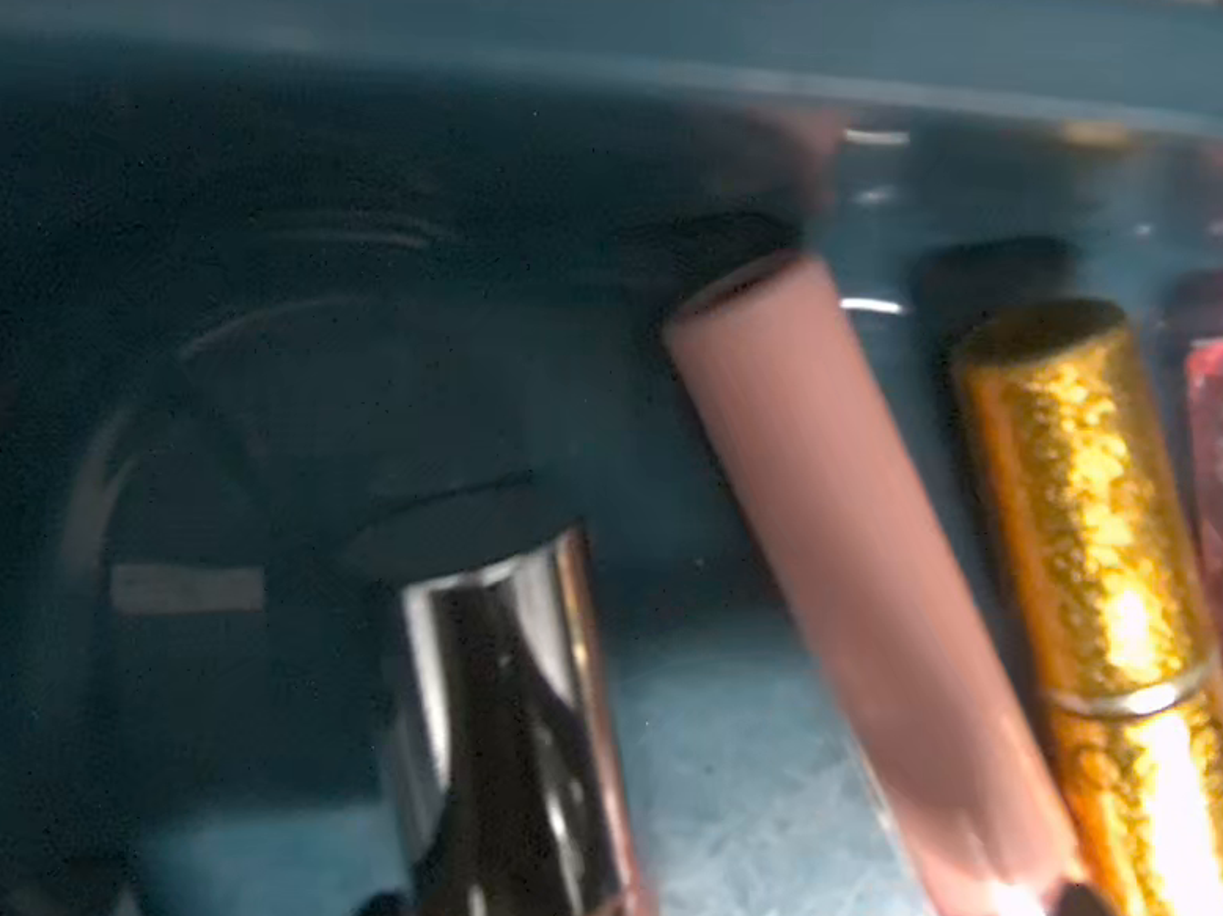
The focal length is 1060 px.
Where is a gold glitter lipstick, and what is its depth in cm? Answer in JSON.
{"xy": [1061, 425], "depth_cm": 9.6}
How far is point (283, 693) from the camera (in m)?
0.104
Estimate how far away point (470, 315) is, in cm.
10.1
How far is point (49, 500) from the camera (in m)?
0.096
